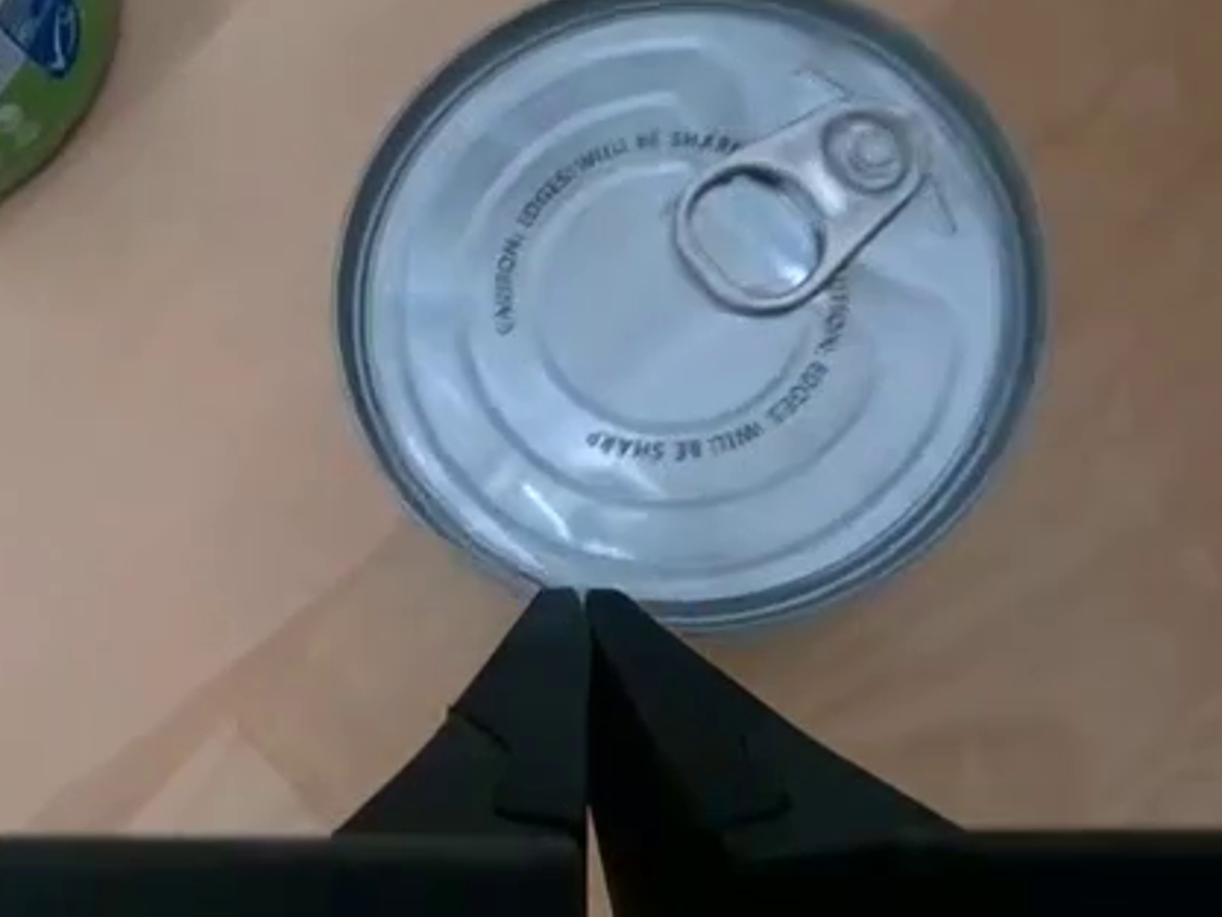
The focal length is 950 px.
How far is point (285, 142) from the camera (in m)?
0.167
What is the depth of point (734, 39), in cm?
12.1
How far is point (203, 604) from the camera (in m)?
0.154
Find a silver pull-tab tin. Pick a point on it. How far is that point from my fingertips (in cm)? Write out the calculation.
Where the fingertips would meet: pixel (567, 643), depth ~ 11.0 cm
Silver pull-tab tin: pixel (827, 177), depth ~ 11.9 cm
Forward = object depth - fingertip depth = 11.9 - 11.0 = 0.9 cm
Right of the fingertips ~ 3.4 cm
Down from the fingertips ~ -5.7 cm
Distance = sqrt(forward**2 + right**2 + down**2) = sqrt(0.9**2 + 3.4**2 + (-5.7)**2) = 6.7 cm
